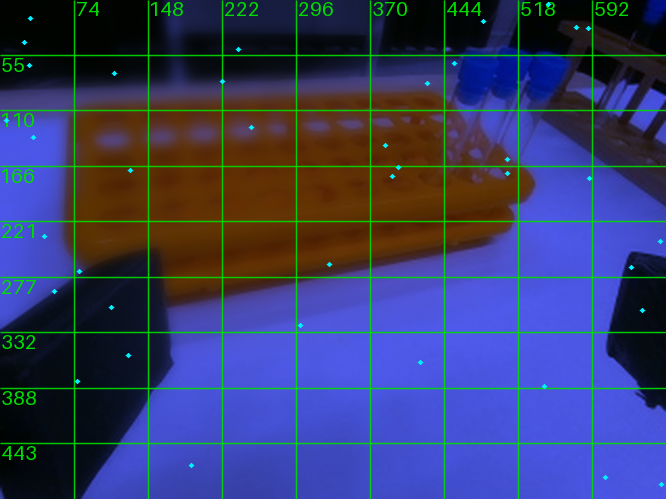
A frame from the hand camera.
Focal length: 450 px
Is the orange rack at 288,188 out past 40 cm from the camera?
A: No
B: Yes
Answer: A
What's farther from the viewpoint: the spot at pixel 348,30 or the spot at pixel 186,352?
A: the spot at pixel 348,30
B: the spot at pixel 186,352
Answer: A
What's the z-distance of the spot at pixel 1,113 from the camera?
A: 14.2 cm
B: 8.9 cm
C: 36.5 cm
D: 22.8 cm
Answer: C
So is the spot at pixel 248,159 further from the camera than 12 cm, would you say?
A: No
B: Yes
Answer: B
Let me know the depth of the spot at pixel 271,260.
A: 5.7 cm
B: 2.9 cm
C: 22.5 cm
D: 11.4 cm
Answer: C
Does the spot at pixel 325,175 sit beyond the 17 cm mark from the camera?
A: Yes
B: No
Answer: A
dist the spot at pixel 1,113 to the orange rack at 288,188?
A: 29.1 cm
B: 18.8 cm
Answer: A
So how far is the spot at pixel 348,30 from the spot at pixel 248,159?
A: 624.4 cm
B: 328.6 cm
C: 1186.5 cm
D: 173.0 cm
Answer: D
